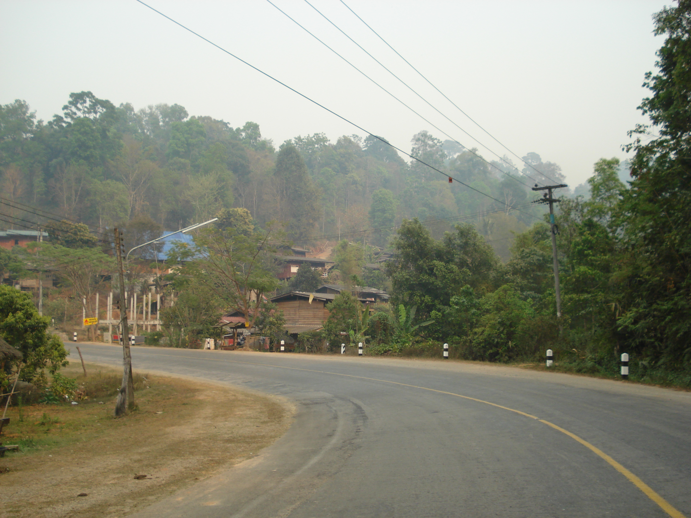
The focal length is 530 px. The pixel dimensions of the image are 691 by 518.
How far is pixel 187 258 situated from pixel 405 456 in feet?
142

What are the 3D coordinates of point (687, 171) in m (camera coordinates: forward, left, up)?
(16.80, -10.93, 2.79)

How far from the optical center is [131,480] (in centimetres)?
739

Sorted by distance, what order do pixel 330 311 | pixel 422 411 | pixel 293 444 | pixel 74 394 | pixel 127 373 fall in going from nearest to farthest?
pixel 293 444, pixel 422 411, pixel 127 373, pixel 74 394, pixel 330 311

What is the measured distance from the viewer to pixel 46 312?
188ft

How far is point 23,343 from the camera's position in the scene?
54.6ft

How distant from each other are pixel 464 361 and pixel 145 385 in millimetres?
14559

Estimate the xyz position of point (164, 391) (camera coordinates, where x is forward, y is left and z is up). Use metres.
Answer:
(19.00, 6.55, -4.80)

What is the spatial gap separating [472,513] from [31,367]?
1622 cm

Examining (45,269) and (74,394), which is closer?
(74,394)

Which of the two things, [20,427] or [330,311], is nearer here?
[20,427]

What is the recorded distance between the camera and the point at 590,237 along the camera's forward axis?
24719mm

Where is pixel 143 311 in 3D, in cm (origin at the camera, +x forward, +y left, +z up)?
(5234, 2009, -526)

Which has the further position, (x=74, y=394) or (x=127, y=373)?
(x=74, y=394)

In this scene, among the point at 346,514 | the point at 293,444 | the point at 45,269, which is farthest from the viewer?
the point at 45,269

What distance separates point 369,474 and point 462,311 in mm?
22627

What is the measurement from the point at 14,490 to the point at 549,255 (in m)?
34.1

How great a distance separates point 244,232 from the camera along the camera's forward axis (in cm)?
7888

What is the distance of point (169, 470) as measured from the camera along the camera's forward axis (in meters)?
7.98

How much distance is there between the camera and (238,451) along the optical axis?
929 cm

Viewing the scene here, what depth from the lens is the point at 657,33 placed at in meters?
17.9

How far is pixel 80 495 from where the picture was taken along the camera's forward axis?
667 cm

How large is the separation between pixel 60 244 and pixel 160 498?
6810cm
